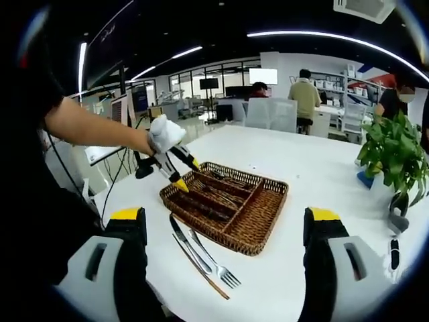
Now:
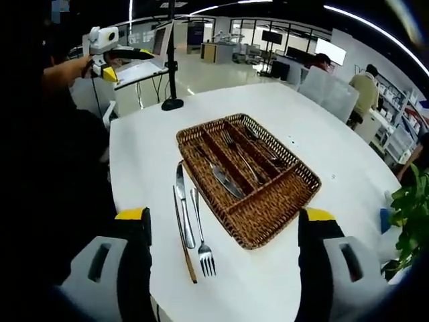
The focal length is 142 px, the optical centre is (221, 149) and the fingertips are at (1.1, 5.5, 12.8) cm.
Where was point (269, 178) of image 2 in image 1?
[244, 200]
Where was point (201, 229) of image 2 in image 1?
[210, 256]
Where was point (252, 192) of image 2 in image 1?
[236, 213]
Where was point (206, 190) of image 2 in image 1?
[199, 227]
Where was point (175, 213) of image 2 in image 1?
[183, 253]
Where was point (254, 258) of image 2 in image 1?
[263, 259]
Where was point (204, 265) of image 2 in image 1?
[226, 280]
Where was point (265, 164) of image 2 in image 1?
[237, 191]
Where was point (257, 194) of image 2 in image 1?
[241, 213]
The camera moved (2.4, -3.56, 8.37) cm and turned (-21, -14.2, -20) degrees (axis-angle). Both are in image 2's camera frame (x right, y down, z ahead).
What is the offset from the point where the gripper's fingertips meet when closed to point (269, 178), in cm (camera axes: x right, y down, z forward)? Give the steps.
In image 1: (244, 200)
Lens distortion: too large to triangulate
Estimated depth ~ 35.5 cm
Right of the camera ~ 12.4 cm
Down from the camera ~ 7.5 cm
Offset = (right, down, depth) - fingertips = (12.4, 7.5, 35.5) - (1.1, 5.5, 12.8) = (11.3, 2.0, 22.7) cm
Is that point where the fingertips would close? no
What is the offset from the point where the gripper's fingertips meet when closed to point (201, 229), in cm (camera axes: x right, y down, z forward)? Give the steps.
In image 1: (210, 256)
Lens distortion: too large to triangulate
Estimated depth ~ 26.1 cm
Right of the camera ~ -4.3 cm
Down from the camera ~ 16.8 cm
Offset = (right, down, depth) - fingertips = (-4.3, 16.8, 26.1) - (1.1, 5.5, 12.8) = (-5.4, 11.3, 13.3) cm
Is that point where the fingertips would close? no
